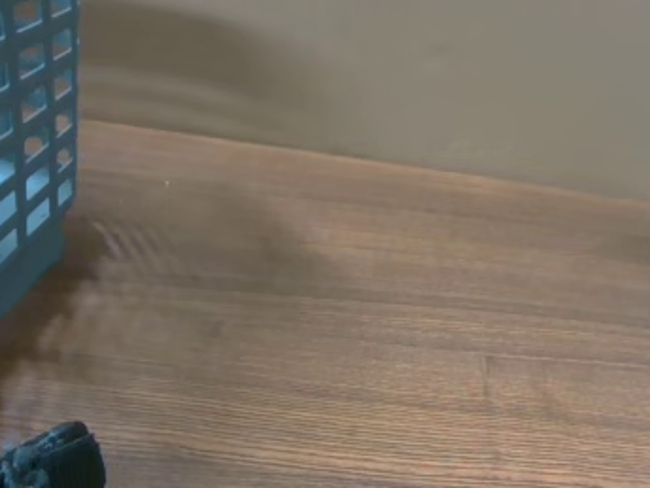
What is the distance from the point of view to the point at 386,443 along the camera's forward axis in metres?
0.314

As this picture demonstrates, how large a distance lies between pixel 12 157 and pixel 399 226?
11.01 inches

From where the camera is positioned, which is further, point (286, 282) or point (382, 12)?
point (382, 12)

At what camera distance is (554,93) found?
56.2 centimetres

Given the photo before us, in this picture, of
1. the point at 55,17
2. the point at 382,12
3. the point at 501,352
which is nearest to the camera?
the point at 55,17

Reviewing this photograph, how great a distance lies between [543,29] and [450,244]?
22.3cm

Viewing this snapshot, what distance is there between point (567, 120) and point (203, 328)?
1.319ft

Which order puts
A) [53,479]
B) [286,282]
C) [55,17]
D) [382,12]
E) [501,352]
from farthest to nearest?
1. [382,12]
2. [286,282]
3. [501,352]
4. [55,17]
5. [53,479]

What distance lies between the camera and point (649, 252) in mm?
509

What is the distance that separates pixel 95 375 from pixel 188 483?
3.46 inches

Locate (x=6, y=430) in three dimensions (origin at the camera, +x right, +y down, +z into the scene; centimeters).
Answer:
(-14.5, 8.6, 31.0)

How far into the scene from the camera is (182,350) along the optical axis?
36.4 cm

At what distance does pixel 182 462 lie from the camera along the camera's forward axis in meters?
0.298

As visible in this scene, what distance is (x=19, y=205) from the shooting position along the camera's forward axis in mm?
351

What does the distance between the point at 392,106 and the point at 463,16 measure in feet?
0.355

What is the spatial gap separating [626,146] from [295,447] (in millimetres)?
460

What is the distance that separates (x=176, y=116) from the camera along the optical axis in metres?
0.628

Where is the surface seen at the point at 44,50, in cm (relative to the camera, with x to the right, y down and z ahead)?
(-14.4, -10.1, 34.4)

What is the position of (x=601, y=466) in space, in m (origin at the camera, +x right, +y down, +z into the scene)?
(0.146, 0.118, 0.305)

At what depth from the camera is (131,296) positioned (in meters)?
0.404

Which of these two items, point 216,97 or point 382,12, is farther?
point 216,97

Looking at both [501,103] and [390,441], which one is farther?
[501,103]

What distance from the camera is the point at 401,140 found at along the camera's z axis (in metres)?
0.608
